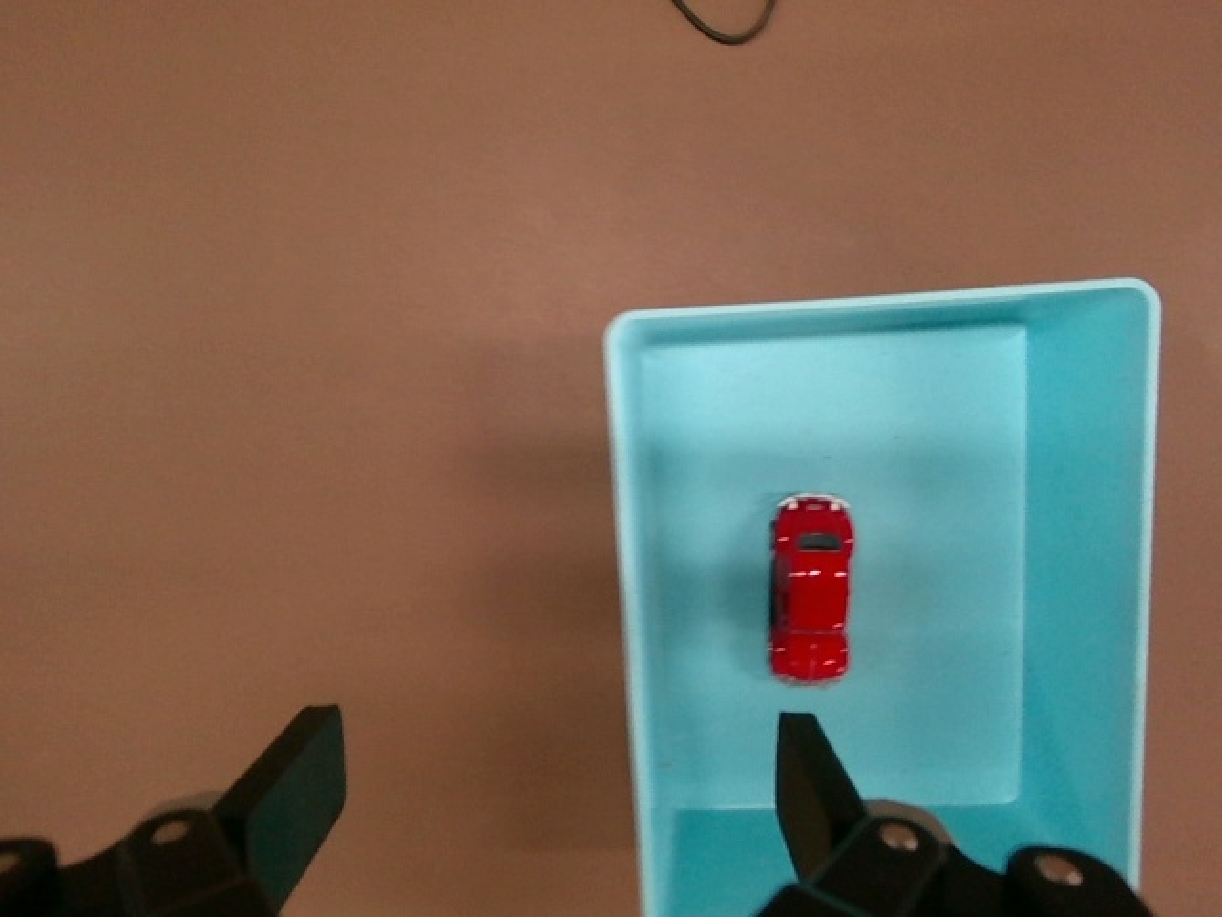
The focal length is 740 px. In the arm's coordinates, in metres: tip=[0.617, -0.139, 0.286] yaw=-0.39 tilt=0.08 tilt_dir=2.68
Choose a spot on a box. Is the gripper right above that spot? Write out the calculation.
Box: pixel (625, 574)
Spot straight below the gripper: (621, 545)
Gap right in the image: about 0.001 m
Gap up in the image: about -0.014 m
Image right, in the arm's axes = (cos(yaw), sin(yaw)) = (cos(-0.39), sin(-0.39)) = (0.925, -0.380)
Image up, in the arm's axes = (-sin(yaw), cos(yaw)) = (0.380, 0.925)
Move = gap right * image right + gap up * image up = 0.001 * (0.925, -0.380) + (-0.014) * (0.380, 0.925) = (-0.004, -0.013) m
New position = tip + move = (0.617, -0.139) + (-0.004, -0.013) = (0.613, -0.152) m
Distance to move = sqrt((-0.004)^2 + (-0.013)^2) = 0.014 m
Lined up (within 0.02 m)? 0.014 < 0.02, so yes
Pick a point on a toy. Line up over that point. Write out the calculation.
Toy: pixel (810, 587)
Spot straight below the gripper: (621, 545)
Gap right in the image: about 0.098 m
Gap up in the image: about -0.036 m
Image right, in the arm's axes = (cos(yaw), sin(yaw)) = (cos(-0.39), sin(-0.39)) = (0.925, -0.380)
Image up, in the arm's axes = (-sin(yaw), cos(yaw)) = (0.380, 0.925)
Move = gap right * image right + gap up * image up = 0.098 * (0.925, -0.380) + (-0.036) * (0.380, 0.925) = (0.077, -0.071) m
New position = tip + move = (0.617, -0.139) + (0.077, -0.071) = (0.694, -0.210) m
Distance to move = sqrt(0.077^2 + (-0.071)^2) = 0.105 m
Lined up before moving (within 0.02 m)? 0.105 >= 0.02, so no
